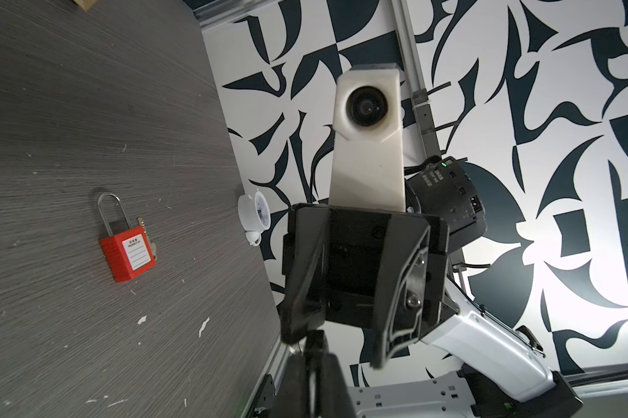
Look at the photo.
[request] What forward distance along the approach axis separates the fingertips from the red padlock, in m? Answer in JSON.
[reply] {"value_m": 0.180}
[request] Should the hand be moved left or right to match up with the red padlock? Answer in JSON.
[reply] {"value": "left"}
